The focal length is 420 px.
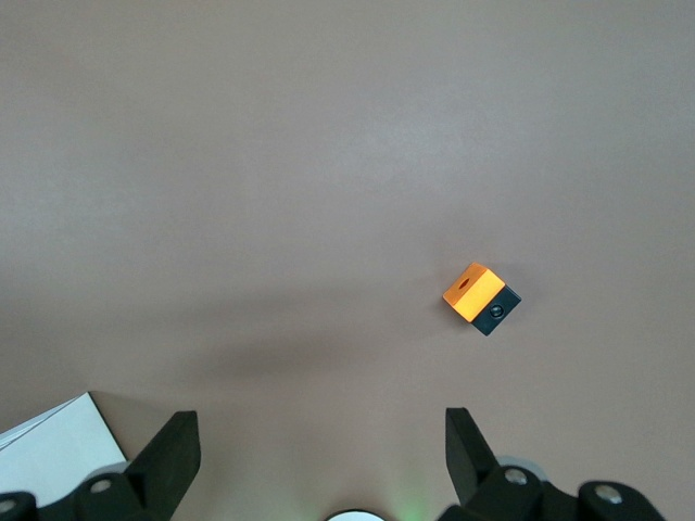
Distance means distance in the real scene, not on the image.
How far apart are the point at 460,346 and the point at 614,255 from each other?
0.266 metres

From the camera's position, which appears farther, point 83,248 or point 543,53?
point 83,248

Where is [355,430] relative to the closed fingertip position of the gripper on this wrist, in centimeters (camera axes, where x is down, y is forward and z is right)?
(21.0, 50.9, 1.9)

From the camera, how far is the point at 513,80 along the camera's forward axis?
23.35 inches

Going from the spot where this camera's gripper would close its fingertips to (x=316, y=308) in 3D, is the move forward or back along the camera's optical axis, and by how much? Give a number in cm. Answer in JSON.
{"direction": "forward", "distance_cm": 48.1}

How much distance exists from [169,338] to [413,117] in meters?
0.498

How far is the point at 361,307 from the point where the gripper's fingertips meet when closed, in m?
0.481

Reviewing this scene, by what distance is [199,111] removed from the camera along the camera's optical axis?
0.606m

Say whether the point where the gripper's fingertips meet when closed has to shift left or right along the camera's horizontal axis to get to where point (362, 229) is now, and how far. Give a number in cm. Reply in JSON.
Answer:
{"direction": "right", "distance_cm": 2.9}

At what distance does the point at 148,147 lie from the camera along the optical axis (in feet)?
2.017

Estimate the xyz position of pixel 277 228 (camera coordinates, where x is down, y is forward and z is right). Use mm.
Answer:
(-50, 629, -109)

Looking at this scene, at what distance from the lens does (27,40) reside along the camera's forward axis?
0.595 meters

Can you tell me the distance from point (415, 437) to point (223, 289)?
386 mm

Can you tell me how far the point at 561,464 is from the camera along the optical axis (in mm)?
676

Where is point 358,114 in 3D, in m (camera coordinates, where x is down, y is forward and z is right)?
(-0.212, 0.603, 0.012)

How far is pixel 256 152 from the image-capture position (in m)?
0.613

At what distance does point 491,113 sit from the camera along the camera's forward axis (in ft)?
1.968

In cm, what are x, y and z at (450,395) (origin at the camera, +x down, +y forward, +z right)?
(21.1, 66.2, 15.8)

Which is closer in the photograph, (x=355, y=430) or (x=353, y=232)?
(x=353, y=232)

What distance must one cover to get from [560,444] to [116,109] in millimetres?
857

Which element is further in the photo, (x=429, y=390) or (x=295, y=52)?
(x=429, y=390)

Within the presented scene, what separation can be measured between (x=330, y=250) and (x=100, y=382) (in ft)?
1.404

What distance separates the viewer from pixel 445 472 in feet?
2.238

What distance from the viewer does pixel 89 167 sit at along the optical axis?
0.620 meters

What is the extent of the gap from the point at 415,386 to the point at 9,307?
648 millimetres
